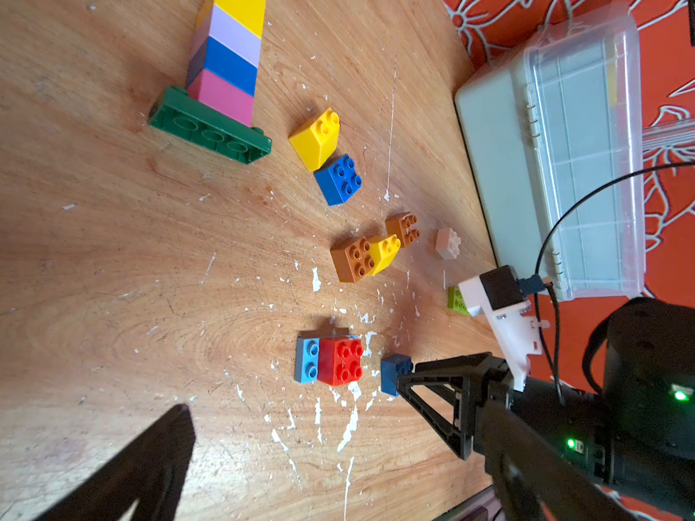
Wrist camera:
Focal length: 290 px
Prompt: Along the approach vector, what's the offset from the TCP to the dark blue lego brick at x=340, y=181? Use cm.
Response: 19.2

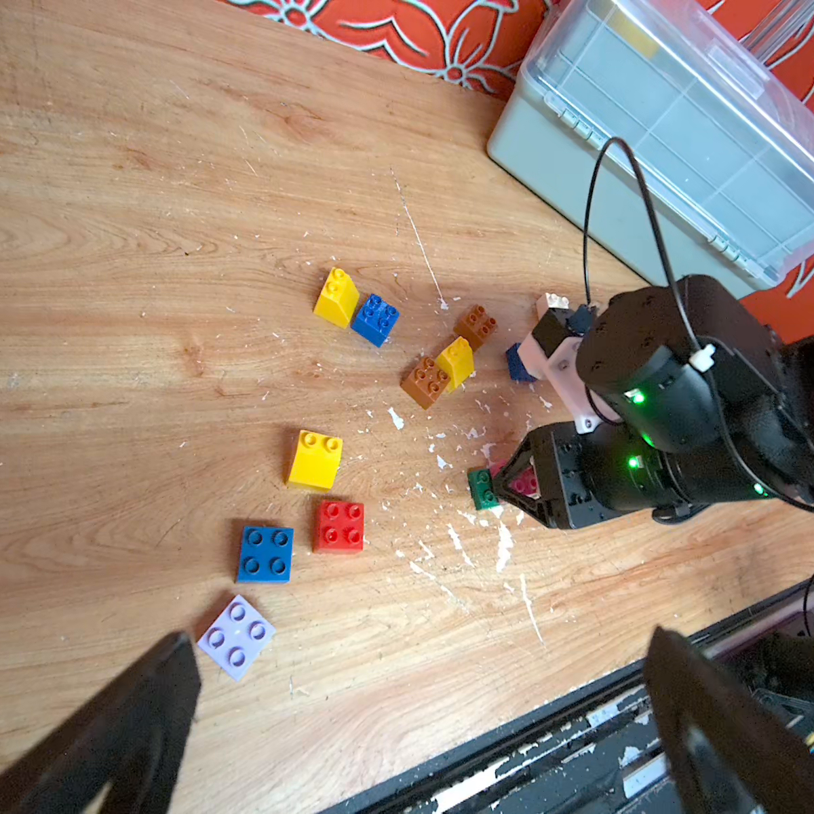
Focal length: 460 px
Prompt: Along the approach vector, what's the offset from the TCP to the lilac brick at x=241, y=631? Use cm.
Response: 11.9

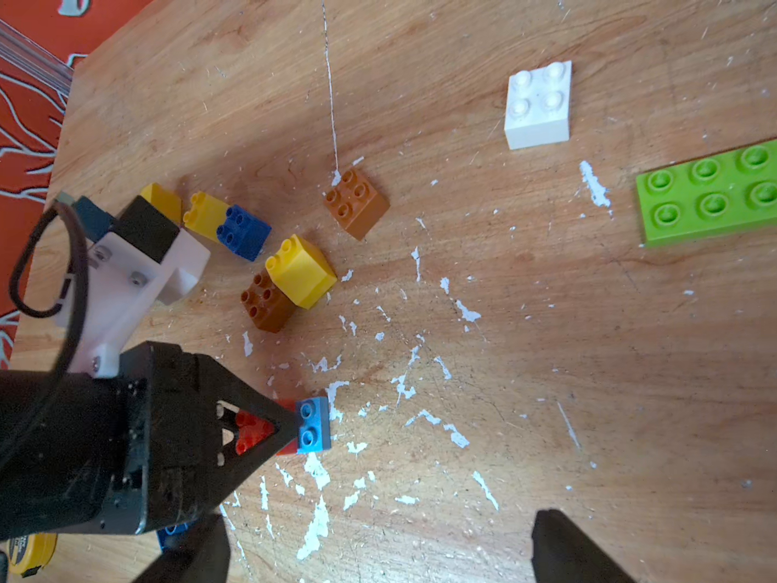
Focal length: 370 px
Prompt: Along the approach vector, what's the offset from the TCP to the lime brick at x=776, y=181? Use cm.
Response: 9.7

